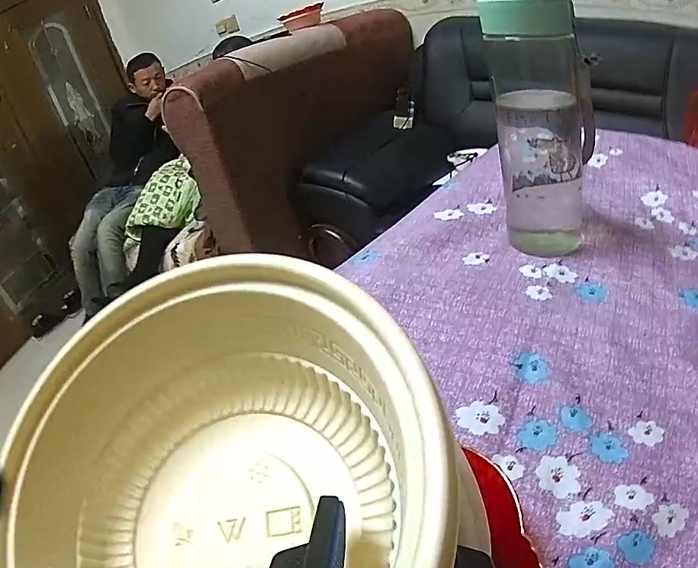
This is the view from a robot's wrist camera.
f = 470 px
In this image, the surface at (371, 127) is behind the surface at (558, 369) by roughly 122.2 cm.
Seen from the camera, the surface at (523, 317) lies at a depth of 30.6 cm.
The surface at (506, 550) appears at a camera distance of 14.3 cm.
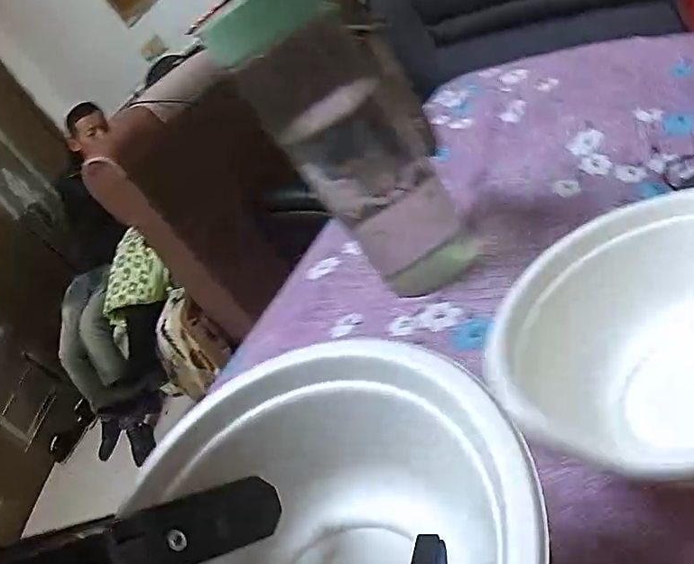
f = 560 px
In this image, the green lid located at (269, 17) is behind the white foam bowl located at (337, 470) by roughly 9.9 cm.
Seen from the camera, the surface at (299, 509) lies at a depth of 16.1 cm.
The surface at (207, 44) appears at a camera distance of 27.6 cm.
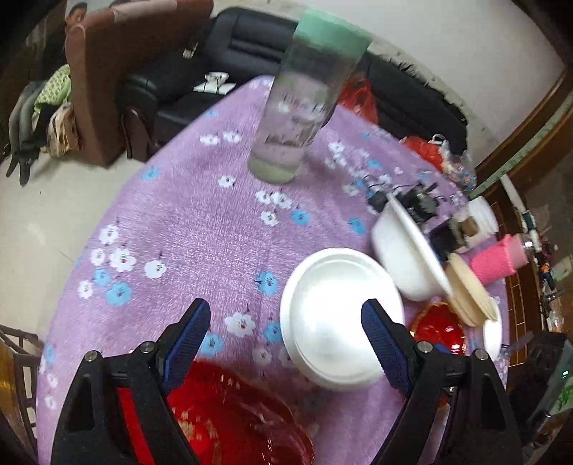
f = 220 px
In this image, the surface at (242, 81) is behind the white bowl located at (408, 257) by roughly 79.2 cm.
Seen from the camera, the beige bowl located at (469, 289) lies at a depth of 21.6 cm.
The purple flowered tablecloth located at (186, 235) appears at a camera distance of 20.3 cm.
